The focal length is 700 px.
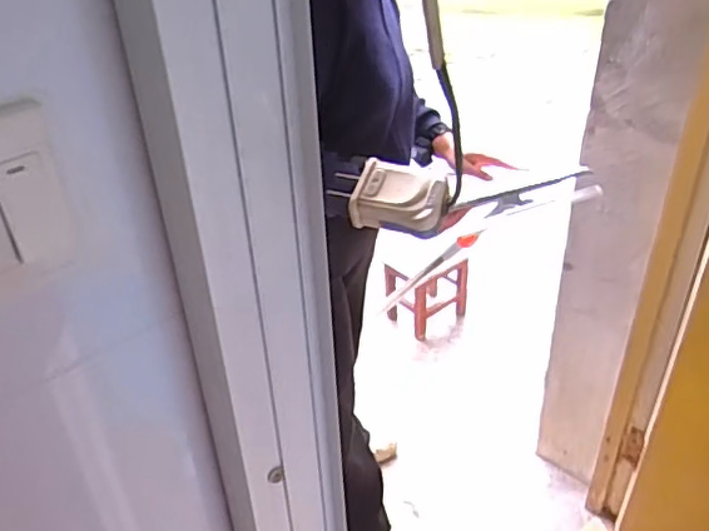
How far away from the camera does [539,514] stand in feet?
5.427

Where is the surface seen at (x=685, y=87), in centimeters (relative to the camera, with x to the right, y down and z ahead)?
(55.1, -29.7, 115.7)

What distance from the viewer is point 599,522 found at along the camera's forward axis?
5.293ft

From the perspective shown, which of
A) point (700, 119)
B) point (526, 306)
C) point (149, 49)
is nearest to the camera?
point (149, 49)

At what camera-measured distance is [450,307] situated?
2370 millimetres

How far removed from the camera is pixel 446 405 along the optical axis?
1923 mm

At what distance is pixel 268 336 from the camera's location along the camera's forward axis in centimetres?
43.6

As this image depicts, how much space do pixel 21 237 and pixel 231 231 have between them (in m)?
0.102

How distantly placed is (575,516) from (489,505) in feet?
0.669

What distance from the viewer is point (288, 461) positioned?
510 mm

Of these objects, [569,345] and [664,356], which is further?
[569,345]

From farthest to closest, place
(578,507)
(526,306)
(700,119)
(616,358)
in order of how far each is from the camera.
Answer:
(526,306)
(578,507)
(616,358)
(700,119)

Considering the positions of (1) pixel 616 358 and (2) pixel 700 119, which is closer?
(2) pixel 700 119

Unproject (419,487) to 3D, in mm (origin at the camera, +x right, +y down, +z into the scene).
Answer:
(167, 575, 1800)

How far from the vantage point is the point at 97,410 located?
1.329 meters

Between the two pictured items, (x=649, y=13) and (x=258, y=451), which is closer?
(x=258, y=451)

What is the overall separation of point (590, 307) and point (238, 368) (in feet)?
4.006

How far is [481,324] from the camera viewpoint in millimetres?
2402

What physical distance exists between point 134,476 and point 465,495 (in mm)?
829

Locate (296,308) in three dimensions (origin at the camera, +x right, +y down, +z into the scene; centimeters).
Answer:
(-3.7, 2.7, 44.2)

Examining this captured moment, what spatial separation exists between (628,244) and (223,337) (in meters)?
1.137

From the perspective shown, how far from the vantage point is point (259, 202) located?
1.262 feet

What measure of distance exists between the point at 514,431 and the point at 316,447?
1411 millimetres
